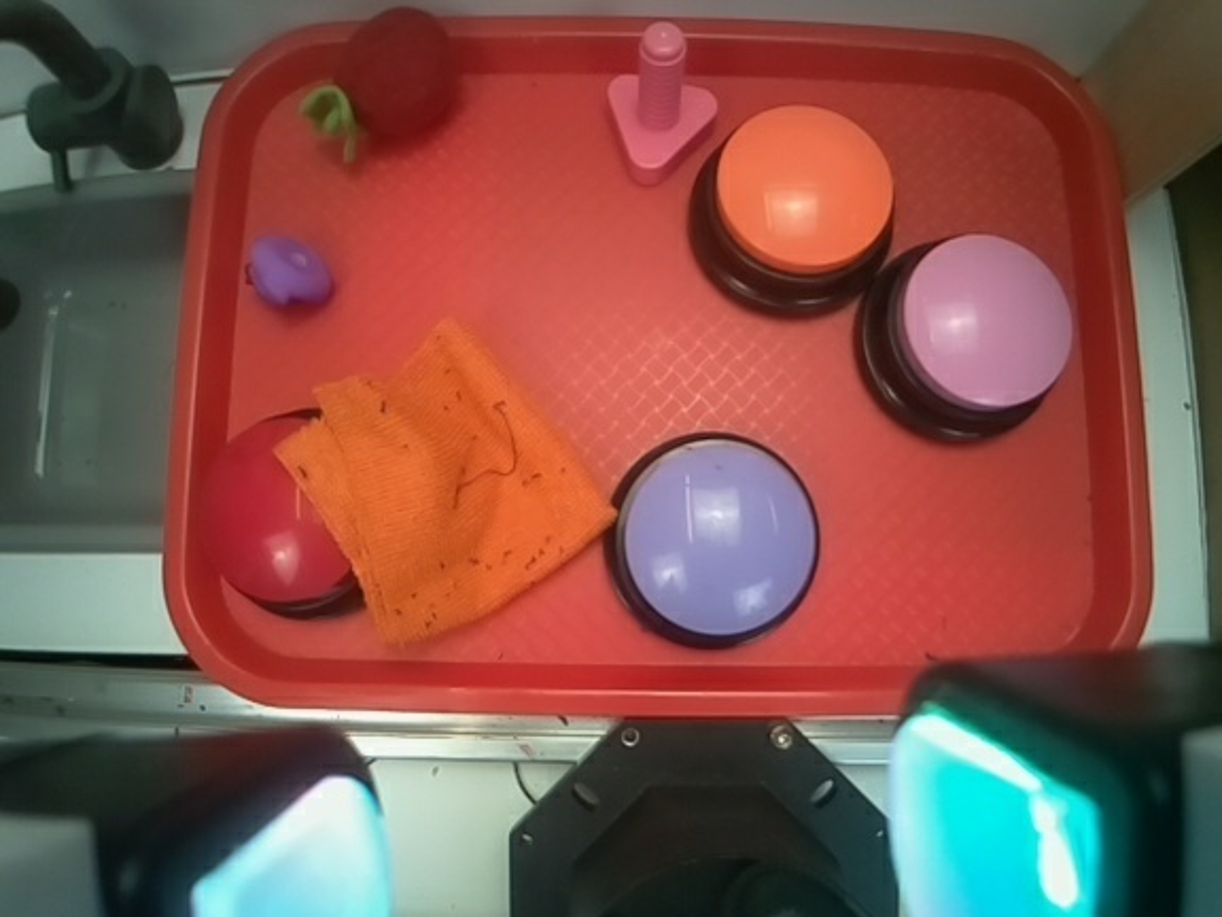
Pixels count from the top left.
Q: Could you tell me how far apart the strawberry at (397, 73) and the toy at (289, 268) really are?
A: Best guess: 92 millimetres.
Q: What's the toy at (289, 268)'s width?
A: 32 millimetres or so.
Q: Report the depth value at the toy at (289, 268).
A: It's roughly 278 millimetres from the lens.
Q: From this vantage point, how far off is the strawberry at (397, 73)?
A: Looks like 276 millimetres.
